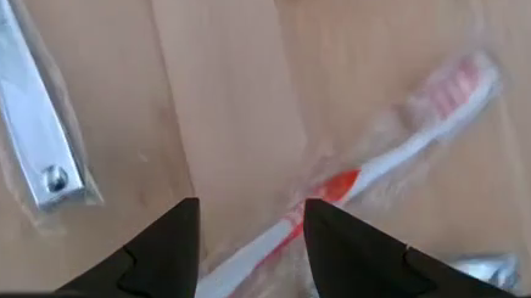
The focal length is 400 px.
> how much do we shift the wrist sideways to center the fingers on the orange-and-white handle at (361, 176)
4.4 cm to the right.
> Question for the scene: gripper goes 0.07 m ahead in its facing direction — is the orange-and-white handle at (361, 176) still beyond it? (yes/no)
No.
